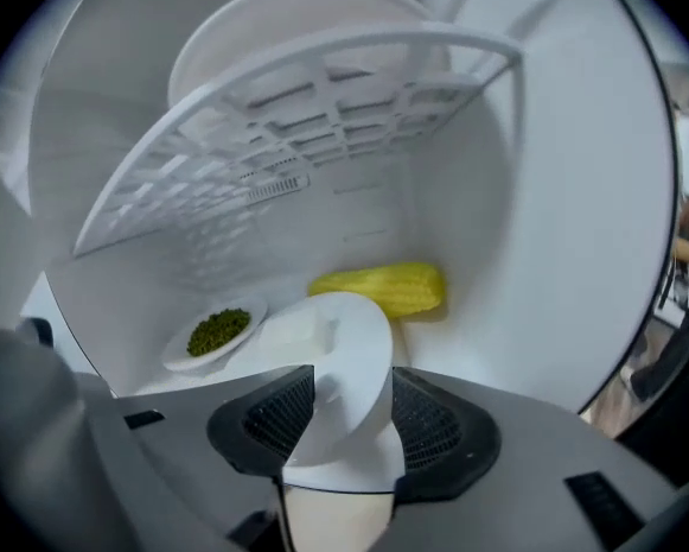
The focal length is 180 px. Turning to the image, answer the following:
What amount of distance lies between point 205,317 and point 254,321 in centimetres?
10.7

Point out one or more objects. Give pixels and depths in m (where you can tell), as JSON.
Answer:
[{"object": "white plate", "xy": [336, 338]}, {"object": "white wire shelf", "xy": [288, 138]}, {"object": "yellow corn cob", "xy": [383, 289], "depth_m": 0.152}]

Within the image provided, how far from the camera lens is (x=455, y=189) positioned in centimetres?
10.0

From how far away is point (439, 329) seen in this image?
141 millimetres

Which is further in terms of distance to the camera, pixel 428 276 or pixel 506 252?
pixel 428 276

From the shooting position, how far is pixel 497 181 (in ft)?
0.203

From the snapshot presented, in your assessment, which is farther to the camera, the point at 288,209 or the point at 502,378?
the point at 288,209

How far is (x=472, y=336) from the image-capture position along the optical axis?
108 millimetres

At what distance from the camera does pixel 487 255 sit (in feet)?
0.270

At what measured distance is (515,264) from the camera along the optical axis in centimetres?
6.3

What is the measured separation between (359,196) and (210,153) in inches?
5.77

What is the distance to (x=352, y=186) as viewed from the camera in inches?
7.37

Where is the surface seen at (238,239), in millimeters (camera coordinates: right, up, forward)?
(-146, 52, 227)

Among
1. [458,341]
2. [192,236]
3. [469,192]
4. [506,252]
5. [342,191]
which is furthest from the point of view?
[192,236]

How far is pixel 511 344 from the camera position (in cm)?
6.8

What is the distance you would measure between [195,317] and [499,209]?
0.361 meters

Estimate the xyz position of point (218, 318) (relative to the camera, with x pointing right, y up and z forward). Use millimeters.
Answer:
(-170, -56, 211)

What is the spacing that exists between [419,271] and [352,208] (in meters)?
0.104
